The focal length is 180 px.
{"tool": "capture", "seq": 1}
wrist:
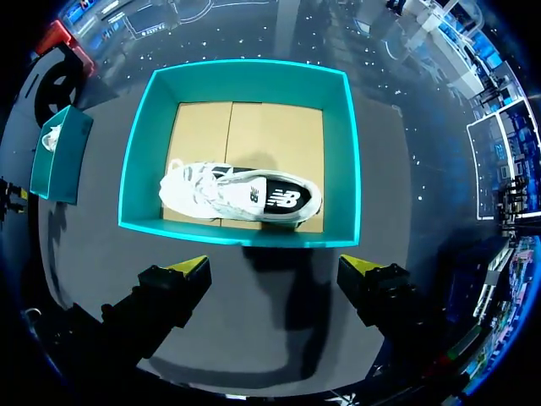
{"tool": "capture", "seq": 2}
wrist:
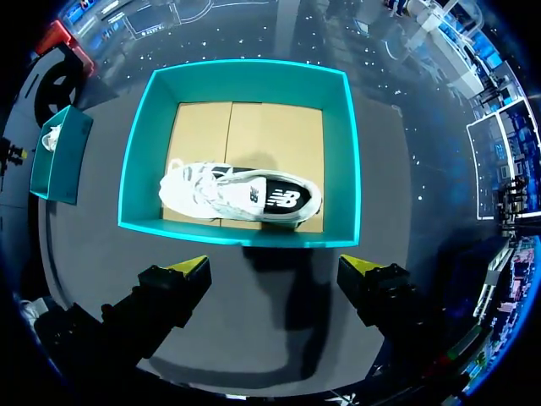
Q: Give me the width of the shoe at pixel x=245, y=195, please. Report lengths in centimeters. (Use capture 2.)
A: 8 cm
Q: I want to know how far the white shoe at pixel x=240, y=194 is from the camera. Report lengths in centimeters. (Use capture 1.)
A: 26 cm
